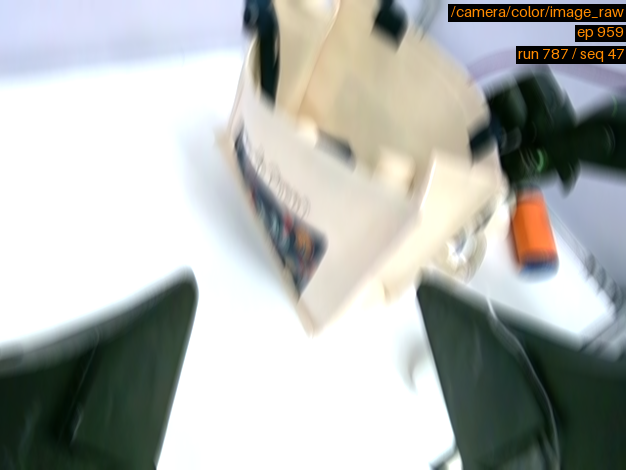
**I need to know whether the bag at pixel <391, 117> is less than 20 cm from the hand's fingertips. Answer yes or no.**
no

